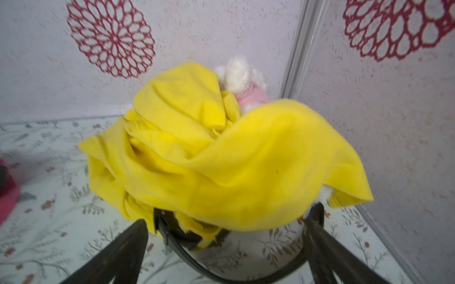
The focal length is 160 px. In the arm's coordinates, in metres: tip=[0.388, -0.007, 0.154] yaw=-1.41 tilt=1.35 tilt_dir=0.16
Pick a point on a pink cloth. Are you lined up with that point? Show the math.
Pink cloth: pixel (253, 96)
Going straight down, the gripper lands: below the picture
Offset right in the picture ~ 0.048 m
Offset up in the picture ~ 0.229 m
Picture right, in the arm's axes = (cos(yaw), sin(yaw)) = (cos(-1.41), sin(-1.41)) = (0.160, -0.987)
Picture up, in the arm's axes = (-sin(yaw), cos(yaw)) = (0.987, 0.160)
Move = offset right * picture right + offset up * picture up = 0.048 * (0.160, -0.987) + 0.229 * (0.987, 0.160) = (0.234, -0.011) m
New position = tip + move = (0.388, -0.007) + (0.234, -0.011) = (0.622, -0.018) m
Distance to move = sqrt(0.234**2 + (-0.011)**2) = 0.234 m
Lined up (within 0.02 m)? 0.234 >= 0.02, so no
